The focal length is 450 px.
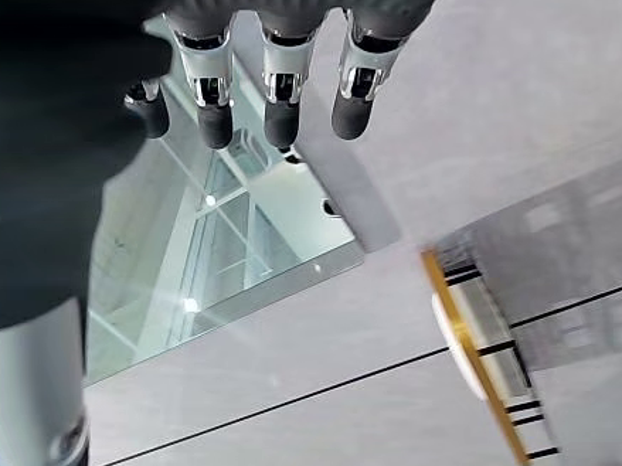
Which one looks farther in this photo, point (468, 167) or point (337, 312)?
point (337, 312)

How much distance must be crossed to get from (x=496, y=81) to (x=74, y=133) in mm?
450

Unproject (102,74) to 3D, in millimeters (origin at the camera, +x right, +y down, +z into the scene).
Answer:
(-29, -22, 59)

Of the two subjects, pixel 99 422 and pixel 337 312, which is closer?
pixel 337 312

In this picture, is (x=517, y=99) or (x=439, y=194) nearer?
(x=517, y=99)

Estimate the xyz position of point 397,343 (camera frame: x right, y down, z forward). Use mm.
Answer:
(122, 160, 675)

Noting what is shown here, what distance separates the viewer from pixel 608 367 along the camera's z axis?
2.262ft

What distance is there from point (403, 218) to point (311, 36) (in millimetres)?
420

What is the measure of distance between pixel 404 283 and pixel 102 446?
72.5cm

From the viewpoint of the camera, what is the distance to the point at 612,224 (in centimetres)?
54.1

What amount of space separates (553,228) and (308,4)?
20.61 inches

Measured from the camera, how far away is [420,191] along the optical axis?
20.25 inches

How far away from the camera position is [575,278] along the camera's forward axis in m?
0.588

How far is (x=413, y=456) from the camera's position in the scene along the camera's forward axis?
0.853 meters

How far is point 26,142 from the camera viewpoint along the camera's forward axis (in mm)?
54

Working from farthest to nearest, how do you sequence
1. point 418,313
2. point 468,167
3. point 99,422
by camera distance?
1. point 99,422
2. point 418,313
3. point 468,167

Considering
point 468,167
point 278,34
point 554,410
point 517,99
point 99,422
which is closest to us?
point 278,34

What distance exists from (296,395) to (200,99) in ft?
2.231

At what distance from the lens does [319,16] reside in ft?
0.371

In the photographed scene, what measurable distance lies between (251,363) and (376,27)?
66.8 centimetres

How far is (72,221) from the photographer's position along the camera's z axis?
0.066 m

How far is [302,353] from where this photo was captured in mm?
700

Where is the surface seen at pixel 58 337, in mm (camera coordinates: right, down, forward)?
(-43, 18, 73)
